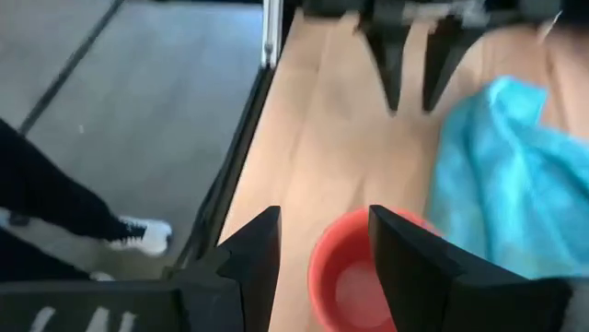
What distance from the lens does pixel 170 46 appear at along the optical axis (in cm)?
176.2

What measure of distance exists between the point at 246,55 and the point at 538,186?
5.258 ft

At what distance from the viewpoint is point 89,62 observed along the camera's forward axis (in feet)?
5.822

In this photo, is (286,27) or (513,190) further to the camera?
(286,27)

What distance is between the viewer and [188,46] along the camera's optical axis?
173.8 centimetres

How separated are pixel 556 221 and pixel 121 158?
62.28 inches

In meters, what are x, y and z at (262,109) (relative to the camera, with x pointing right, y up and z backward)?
(-0.043, 0.068, -0.353)

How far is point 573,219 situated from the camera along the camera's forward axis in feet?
0.791

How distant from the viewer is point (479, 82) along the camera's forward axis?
1.095ft

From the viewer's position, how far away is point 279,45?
1.288ft

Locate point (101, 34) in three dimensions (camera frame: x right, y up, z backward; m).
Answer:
(-1.265, 0.846, -1.890)

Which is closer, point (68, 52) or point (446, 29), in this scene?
point (446, 29)

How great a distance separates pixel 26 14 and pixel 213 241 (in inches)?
110.26

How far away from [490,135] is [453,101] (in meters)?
0.075

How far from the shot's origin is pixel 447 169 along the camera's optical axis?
10.85 inches

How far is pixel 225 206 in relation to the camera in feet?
0.975

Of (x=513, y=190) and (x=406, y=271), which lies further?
(x=513, y=190)
